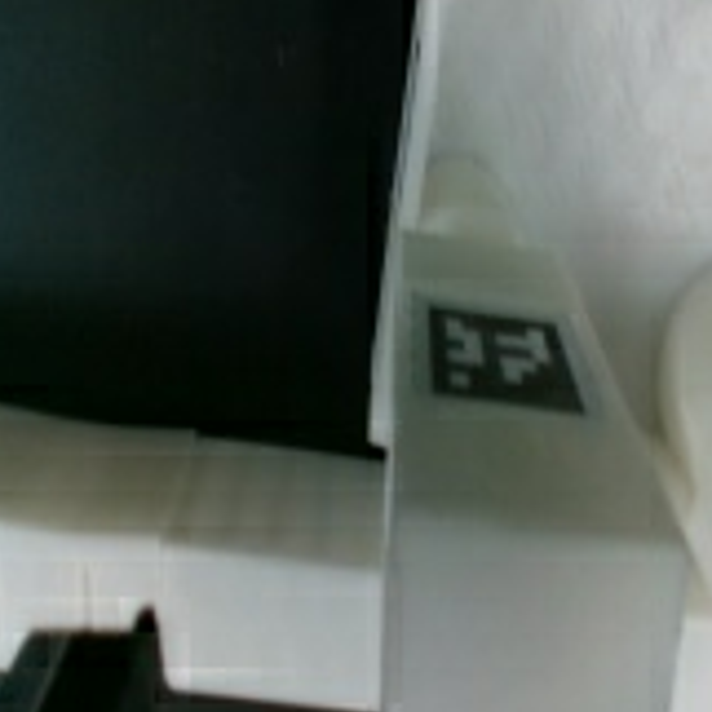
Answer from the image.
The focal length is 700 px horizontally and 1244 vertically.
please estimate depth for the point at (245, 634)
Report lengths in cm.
About 15 centimeters from the camera.

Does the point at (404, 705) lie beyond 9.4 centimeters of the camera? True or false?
False.

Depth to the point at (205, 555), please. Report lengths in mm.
I'd say 146 millimeters.

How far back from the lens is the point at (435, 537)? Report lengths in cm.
Estimated at 7 centimeters.

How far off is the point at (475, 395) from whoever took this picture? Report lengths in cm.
That's 9 centimeters.

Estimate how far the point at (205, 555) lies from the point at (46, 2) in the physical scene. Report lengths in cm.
Approximately 8 centimeters.

